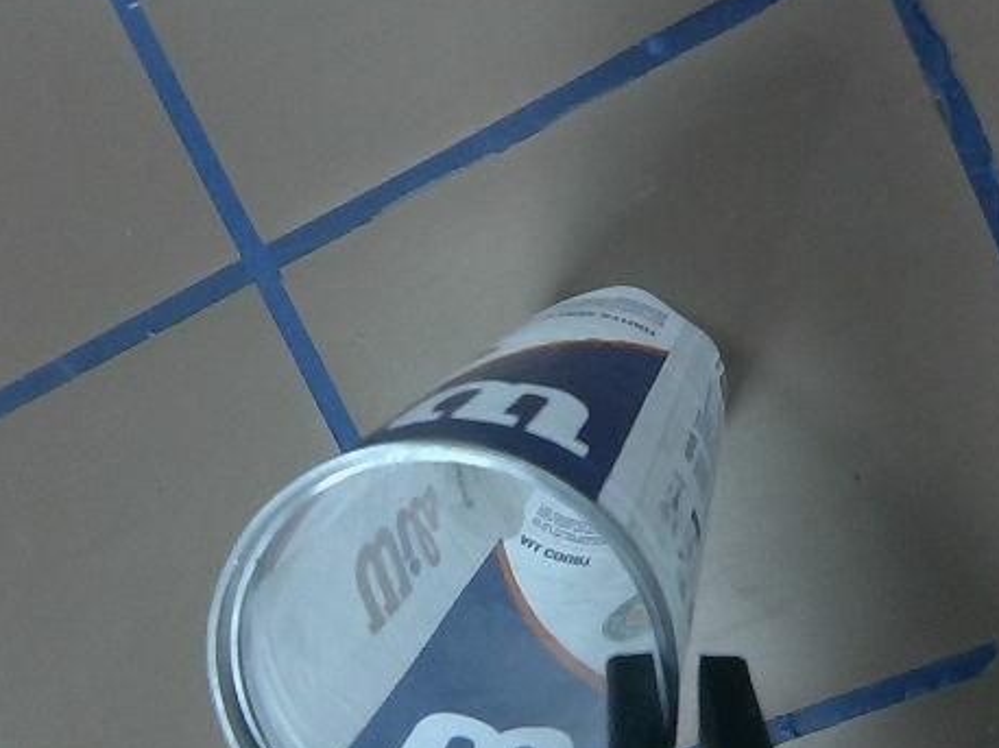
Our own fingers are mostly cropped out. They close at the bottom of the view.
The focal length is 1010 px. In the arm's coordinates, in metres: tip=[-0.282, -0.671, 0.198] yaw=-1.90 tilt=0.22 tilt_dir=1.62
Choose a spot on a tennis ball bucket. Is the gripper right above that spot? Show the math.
Tennis ball bucket: pixel (424, 607)
Where the gripper would land: (749, 419)
Offset right in the picture ≈ -0.063 m
Offset up in the picture ≈ -0.009 m
Picture right, in the arm's axes = (cos(yaw), sin(yaw)) = (cos(-1.90), sin(-1.90)) = (-0.323, -0.946)
Picture up, in the arm's axes = (-sin(yaw), cos(yaw)) = (0.946, -0.323)
Move = offset right × picture right + offset up × picture up = -0.063 × (-0.323, -0.946) + (-0.009) × (0.946, -0.323) = (0.012, 0.063) m
Goal = tip + move = (-0.282, -0.671) + (0.012, 0.063) = (-0.270, -0.608) m
Length of the move = √(0.012² + 0.063²) = 0.064 m
Lined up (within 0.02 m)? 0.064 ≥ 0.02, so no
